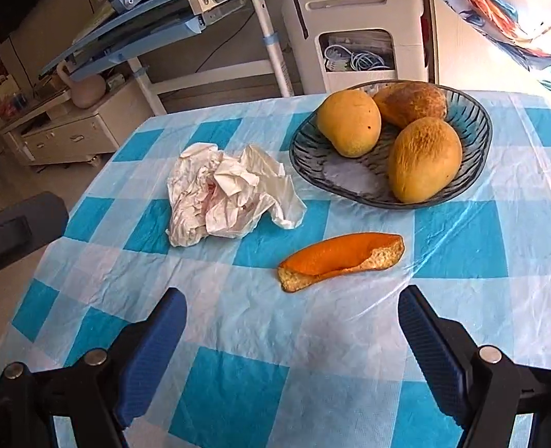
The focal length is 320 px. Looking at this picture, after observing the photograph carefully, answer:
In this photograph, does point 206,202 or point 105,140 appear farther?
point 105,140

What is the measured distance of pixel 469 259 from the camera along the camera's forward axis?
0.494 feet

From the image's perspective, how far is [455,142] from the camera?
0.169 metres

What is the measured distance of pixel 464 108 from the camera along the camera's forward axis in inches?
8.09

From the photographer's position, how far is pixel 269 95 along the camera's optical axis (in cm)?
119.8

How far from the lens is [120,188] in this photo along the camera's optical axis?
30.7cm

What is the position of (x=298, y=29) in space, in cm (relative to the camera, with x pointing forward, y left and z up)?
(71.0, -5.3, 50.2)

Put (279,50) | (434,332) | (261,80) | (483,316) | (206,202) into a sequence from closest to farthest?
(434,332) → (483,316) → (206,202) → (279,50) → (261,80)

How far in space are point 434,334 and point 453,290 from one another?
0.077 m

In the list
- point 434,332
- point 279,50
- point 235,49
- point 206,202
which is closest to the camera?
point 434,332

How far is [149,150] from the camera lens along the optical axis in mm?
339

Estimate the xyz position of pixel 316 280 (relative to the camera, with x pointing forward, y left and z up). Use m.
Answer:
(0.172, -0.022, -0.031)

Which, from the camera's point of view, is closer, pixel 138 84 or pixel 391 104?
pixel 391 104

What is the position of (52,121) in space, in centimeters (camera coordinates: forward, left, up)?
(130.4, 118.3, 51.8)

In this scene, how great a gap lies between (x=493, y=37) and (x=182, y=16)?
70.4cm

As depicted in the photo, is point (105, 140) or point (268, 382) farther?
point (105, 140)

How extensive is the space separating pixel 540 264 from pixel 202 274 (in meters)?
0.208

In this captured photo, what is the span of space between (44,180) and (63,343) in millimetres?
1946

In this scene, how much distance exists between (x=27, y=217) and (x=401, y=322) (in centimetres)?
13.7

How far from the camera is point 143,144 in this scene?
0.355 metres

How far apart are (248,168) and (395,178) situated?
95mm

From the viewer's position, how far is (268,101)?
1.071ft

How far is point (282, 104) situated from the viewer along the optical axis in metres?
0.313
